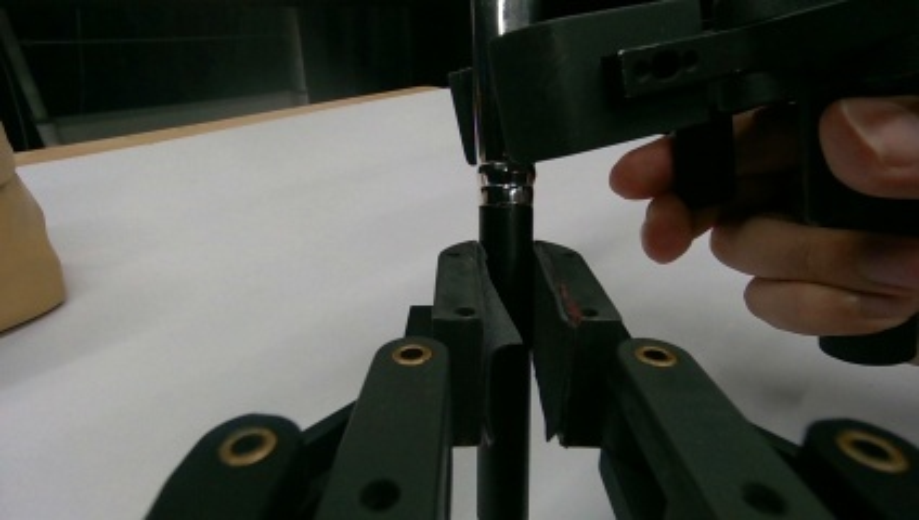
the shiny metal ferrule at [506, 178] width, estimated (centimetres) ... 1.0
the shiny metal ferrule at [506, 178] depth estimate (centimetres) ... 8.8
